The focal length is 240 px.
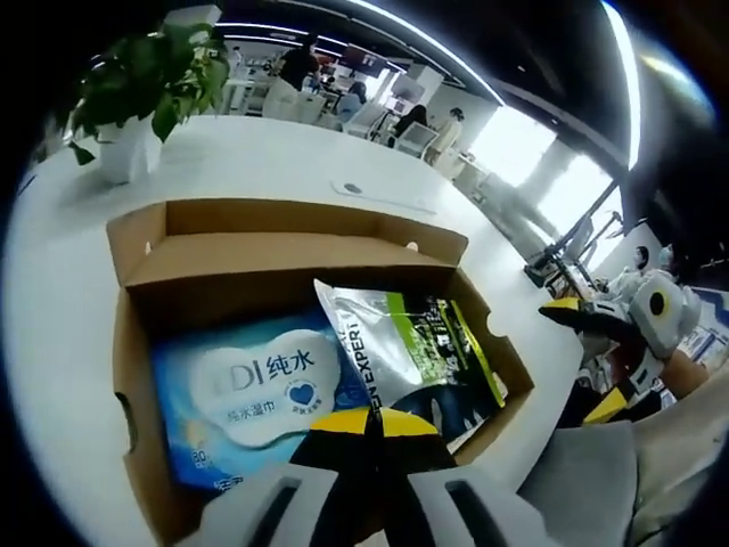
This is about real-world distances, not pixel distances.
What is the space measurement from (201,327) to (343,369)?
110 millimetres

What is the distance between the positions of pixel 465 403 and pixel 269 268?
162mm

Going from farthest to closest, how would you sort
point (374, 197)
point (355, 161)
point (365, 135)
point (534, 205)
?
point (534, 205)
point (365, 135)
point (355, 161)
point (374, 197)

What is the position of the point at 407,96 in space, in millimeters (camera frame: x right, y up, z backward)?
(466, 3038, -2639)

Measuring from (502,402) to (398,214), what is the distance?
0.42 metres

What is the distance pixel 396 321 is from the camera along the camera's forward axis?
167mm

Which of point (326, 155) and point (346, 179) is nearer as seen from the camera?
point (346, 179)

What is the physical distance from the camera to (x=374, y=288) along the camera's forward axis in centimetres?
20.5

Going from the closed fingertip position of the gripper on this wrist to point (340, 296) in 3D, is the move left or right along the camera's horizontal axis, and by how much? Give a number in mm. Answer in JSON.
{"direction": "left", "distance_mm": 20}

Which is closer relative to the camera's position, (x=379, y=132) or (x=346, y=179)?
(x=346, y=179)

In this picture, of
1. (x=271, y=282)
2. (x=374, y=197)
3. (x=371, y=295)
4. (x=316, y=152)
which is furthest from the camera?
(x=316, y=152)

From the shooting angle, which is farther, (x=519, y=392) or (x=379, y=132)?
(x=379, y=132)

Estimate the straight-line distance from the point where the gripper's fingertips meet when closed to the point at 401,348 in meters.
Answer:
0.04

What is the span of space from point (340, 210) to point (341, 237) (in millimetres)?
40

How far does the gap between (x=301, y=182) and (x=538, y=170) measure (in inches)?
189.64

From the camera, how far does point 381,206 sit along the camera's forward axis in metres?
0.48

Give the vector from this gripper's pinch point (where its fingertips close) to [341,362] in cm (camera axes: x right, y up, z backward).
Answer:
(-2.3, 0.3, -4.7)

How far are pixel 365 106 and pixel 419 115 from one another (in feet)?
2.65

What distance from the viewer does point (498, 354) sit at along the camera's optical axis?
21.2cm

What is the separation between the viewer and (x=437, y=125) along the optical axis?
2.67 m

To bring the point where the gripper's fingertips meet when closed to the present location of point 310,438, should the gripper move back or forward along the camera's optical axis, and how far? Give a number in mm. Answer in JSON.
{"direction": "back", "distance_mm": 46}

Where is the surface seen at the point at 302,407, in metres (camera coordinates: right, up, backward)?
(-0.048, -0.071, -0.139)

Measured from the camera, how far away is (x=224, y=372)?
0.13 meters

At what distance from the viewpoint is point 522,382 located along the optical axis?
0.19 m

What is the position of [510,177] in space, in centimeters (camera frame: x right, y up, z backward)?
(260.0, 233.6, -367.4)

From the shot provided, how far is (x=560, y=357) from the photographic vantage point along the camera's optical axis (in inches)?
18.20

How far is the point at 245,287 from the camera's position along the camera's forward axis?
13.5 cm
